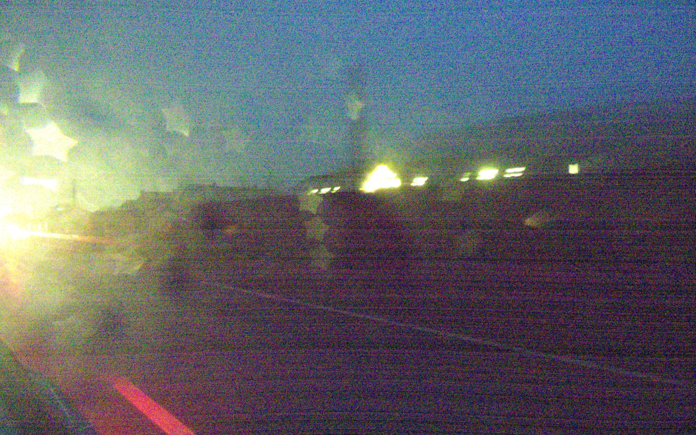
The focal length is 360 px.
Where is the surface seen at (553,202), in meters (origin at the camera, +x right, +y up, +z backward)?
(3.42, 0.23, -5.87)

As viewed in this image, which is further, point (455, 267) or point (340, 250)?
point (340, 250)

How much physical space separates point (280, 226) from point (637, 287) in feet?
26.8

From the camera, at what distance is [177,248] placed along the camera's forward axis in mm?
12672

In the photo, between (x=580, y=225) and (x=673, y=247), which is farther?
(x=580, y=225)

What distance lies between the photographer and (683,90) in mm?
4858

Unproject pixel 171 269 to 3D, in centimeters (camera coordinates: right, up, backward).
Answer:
(-583, -176, -1231)

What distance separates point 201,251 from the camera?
11250 millimetres

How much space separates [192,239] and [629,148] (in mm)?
13437

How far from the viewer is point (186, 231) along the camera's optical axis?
566 inches

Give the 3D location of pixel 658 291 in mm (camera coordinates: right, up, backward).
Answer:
(3717, -868, -4257)

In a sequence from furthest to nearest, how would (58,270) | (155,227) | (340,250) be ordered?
(155,227), (58,270), (340,250)

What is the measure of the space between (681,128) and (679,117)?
136 mm

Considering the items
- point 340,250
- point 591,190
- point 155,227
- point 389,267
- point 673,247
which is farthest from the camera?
point 155,227

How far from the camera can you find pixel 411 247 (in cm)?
764

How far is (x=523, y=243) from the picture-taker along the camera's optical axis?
6.13 meters

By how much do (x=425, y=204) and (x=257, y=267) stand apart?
4.96 m

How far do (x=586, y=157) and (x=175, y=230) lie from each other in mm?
14430

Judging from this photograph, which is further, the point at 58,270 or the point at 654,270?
the point at 58,270

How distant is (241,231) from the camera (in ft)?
38.8

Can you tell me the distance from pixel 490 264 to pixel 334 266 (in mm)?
3431

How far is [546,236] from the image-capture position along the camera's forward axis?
5876mm

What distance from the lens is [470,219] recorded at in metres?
6.78
